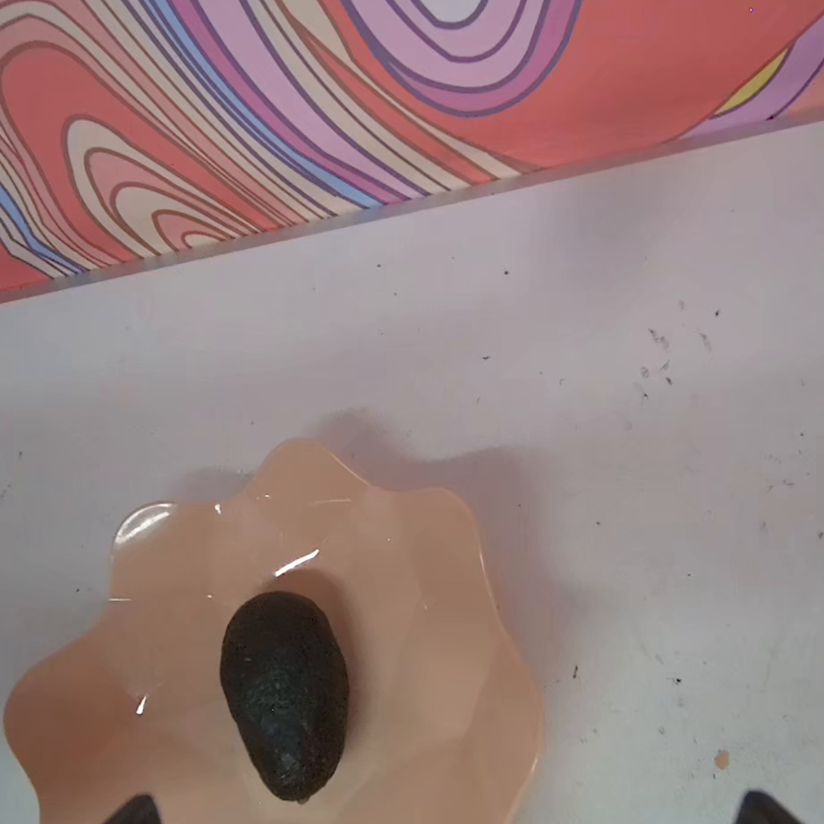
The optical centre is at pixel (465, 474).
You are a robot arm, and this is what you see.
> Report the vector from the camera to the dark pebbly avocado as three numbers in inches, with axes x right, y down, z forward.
(-2.9, 3.2, 11.1)
